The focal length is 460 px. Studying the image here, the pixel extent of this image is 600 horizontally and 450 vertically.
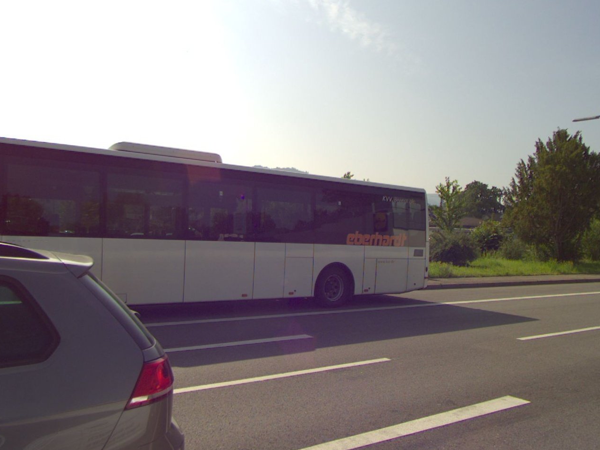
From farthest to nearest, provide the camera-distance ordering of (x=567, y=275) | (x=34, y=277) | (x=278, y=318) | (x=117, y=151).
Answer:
(x=567, y=275)
(x=278, y=318)
(x=117, y=151)
(x=34, y=277)

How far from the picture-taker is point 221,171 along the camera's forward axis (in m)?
9.27

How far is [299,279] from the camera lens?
10.3m

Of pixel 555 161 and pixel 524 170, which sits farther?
pixel 524 170

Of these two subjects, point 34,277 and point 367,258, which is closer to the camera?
point 34,277

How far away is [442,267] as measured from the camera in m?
19.6

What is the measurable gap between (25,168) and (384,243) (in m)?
8.26

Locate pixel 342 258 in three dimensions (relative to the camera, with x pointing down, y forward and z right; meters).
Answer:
(0.75, 11.05, 0.99)

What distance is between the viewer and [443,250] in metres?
24.0

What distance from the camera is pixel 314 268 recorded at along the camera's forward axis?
10588 mm

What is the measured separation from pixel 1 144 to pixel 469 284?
15.5 metres

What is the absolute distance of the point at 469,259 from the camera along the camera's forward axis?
25203mm

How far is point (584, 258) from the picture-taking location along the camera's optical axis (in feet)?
101

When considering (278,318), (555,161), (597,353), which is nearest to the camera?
(597,353)

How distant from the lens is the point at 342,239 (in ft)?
36.0

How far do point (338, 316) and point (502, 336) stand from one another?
2.91 m

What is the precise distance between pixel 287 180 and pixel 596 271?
73.3ft

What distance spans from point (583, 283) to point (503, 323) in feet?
42.4

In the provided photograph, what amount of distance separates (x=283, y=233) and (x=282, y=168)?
53.1 inches

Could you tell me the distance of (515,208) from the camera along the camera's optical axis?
93.1 ft

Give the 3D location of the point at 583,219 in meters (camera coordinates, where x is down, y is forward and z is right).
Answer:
(-0.30, 30.59, 17.68)

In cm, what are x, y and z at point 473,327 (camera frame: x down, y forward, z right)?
(176, 848, 307)
